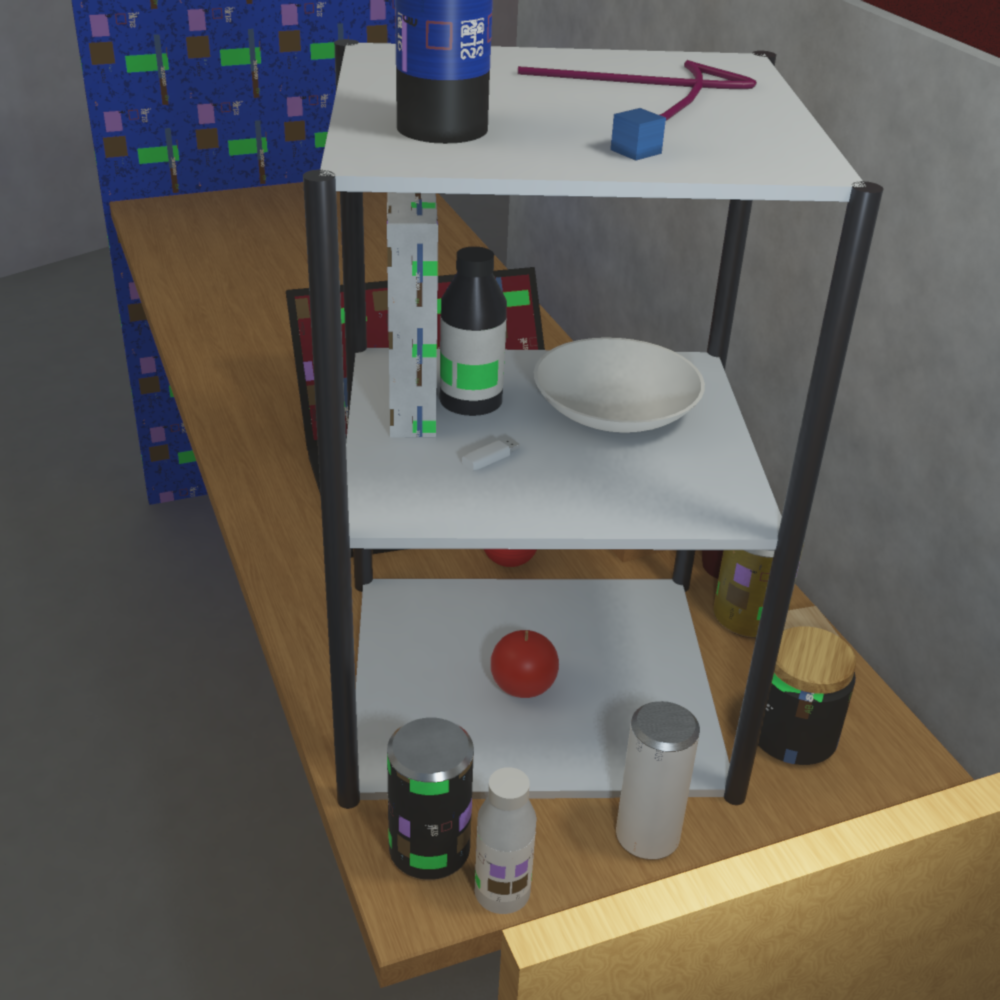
* **lens-to-plug @ (489, 454) distance (inches):** 38.1
* **lens-to-cube @ (637, 133) distance (inches):** 30.1
* **lens-to-point at (795, 482) distance (inches):** 34.3
* **lens-to-jar @ (808, 696) distance (inches):** 41.3
* **lens-to-can @ (429, 797) distance (inches):** 36.3
